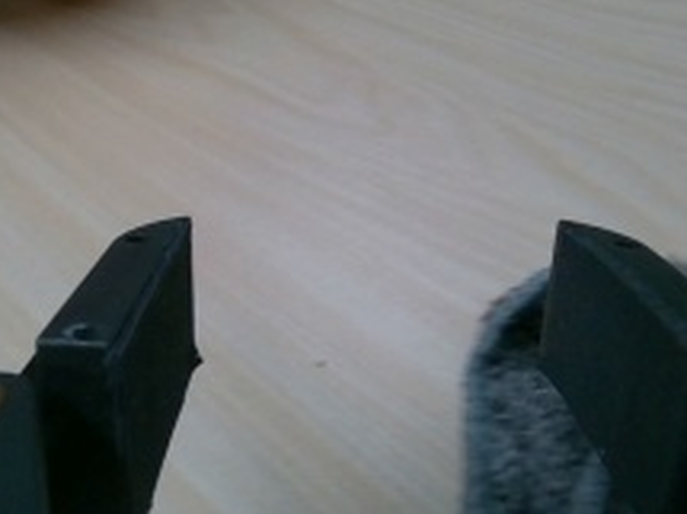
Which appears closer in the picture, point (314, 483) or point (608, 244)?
point (608, 244)

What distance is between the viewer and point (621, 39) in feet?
0.854

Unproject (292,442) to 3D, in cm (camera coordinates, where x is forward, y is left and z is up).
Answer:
(16.5, 1.2, -4.3)

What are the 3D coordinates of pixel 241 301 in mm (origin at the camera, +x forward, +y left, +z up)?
(195, 29, -12)

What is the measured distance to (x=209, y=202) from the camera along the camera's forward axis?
222 mm

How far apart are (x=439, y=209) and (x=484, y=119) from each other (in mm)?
45

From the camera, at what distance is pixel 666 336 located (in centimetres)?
7.5

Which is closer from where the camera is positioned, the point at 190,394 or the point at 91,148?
the point at 190,394

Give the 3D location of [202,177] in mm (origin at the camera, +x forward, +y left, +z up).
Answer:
(232, 48, 27)

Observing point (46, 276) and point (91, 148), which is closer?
point (46, 276)

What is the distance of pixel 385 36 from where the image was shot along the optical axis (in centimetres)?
27.8

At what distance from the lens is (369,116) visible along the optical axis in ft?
0.803

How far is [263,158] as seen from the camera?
9.26 inches

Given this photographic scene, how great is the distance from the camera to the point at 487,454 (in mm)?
110

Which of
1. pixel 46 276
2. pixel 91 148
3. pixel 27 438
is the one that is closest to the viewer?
pixel 27 438

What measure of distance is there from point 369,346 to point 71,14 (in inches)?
9.51

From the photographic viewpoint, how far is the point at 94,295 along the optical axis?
3.04 inches

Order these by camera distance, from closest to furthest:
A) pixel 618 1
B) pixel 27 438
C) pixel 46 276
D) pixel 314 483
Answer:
pixel 27 438 → pixel 314 483 → pixel 46 276 → pixel 618 1

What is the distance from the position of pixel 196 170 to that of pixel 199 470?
0.108 m

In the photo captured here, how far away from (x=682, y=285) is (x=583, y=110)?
0.547ft

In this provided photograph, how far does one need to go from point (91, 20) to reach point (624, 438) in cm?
30.6

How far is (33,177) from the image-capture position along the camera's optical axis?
0.241m

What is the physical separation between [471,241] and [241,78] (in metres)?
0.121
